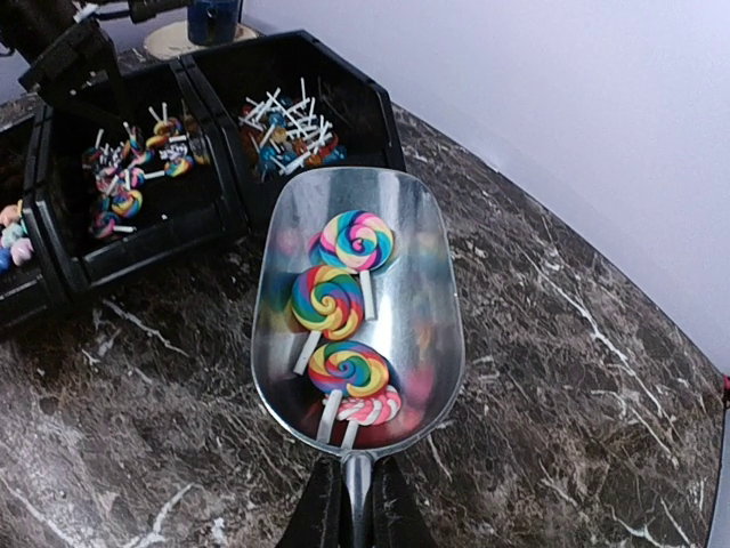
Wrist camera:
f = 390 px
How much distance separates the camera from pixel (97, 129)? about 27.0cm
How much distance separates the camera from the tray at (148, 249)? about 21.0cm
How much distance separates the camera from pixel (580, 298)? about 41.3cm
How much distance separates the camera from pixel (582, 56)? about 38.0cm
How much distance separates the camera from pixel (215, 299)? about 30.8cm
